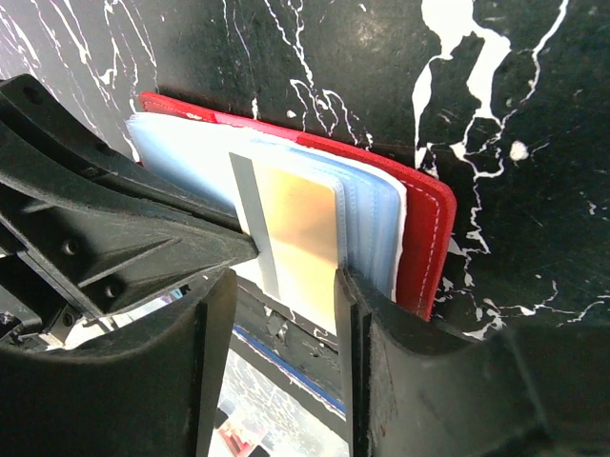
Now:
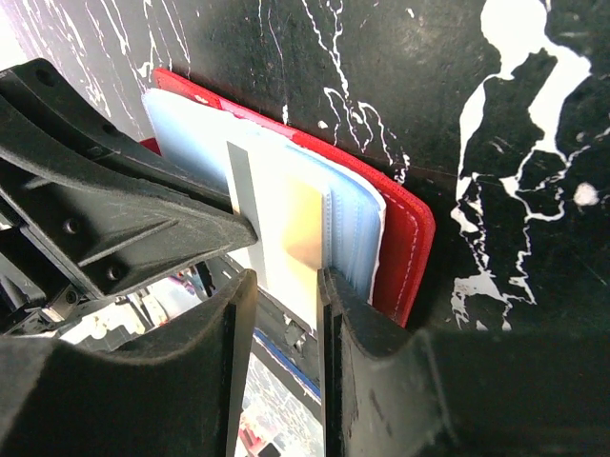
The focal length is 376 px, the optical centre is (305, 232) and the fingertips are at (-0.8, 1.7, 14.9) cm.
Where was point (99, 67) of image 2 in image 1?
[56, 77]
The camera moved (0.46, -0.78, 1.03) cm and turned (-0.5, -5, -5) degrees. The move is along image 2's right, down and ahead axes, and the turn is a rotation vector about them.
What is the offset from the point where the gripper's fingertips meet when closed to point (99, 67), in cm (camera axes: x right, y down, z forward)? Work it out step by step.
Same point in image 1: (56, 77)
Lens distortion: small
Without the rotation = (56, 77) rotated by (0.5, 5, 5) degrees = (113, 62)
Disparity in x = 113 - 99 = 14 px
Pixels from centre = 113 - 305 = -192 px
Depth = (focal length * move right - pixels from centre * move ahead) / disparity = (376 * 0.46 - (-192) * 1.03) / 14 = (172.96 - (-197.76)) / 14 = 370.72 / 14 = 26.5 cm
Right of the camera ≈ -14.7 cm
Down from the camera ≈ -11.8 cm
From the fingertips = (right, down, depth) - fingertips = (-14.7, -11.8, 26.5) - (-0.8, 1.7, 14.9) = (-13.9, -13.5, 11.6) cm
Is that point where the fingertips would close? no
